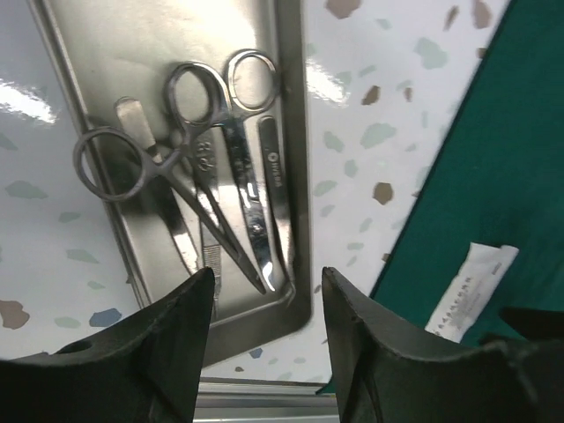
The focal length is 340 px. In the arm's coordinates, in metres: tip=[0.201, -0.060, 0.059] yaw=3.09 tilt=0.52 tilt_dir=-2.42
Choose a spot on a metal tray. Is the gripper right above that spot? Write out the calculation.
Metal tray: pixel (115, 48)
Spot straight below the gripper: (238, 220)
Gap right in the image ≈ -0.045 m
Gap up in the image ≈ 0.085 m
Image right, in the arm's axes = (cos(yaw), sin(yaw)) = (cos(3.09), sin(3.09)) = (-0.999, 0.052)
Image up, in the arm's axes = (-sin(yaw), cos(yaw)) = (-0.052, -0.999)
Move = gap right · image right + gap up · image up = -0.045 · (-0.999, 0.052) + 0.085 · (-0.052, -0.999) = (0.041, -0.087) m
Goal = tip + move = (0.201, -0.060) + (0.041, -0.087) = (0.242, -0.147) m
Distance to move = √(0.041² + (-0.087)²) = 0.096 m
Lined up (within 0.02 m)? 0.096 ≥ 0.02, so no
